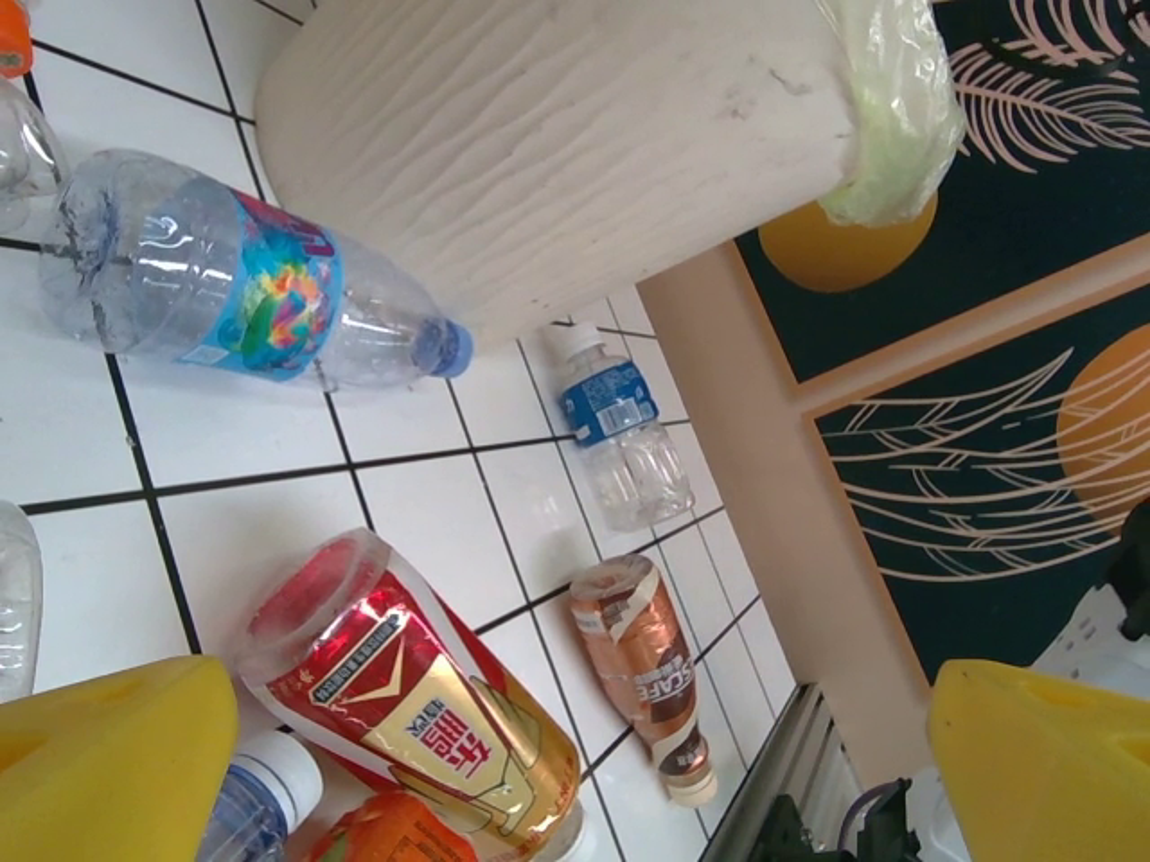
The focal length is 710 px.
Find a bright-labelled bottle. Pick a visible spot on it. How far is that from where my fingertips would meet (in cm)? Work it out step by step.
Where the fingertips would meet: at (582, 693), depth ≈ 9.4 cm
Bright-labelled bottle: at (166, 264), depth ≈ 23.9 cm
Ahead = object depth - fingertip depth = 23.9 - 9.4 = 14.5 cm
Right of the fingertips ≈ -13.9 cm
Down from the fingertips ≈ -9.2 cm
Total distance = √(ahead² + right² + down²) = √(14.5² + (-13.9)² + (-9.2)²) = 22.1 cm
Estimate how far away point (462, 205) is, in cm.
33.7
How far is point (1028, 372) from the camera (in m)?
0.683
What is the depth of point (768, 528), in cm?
81.4
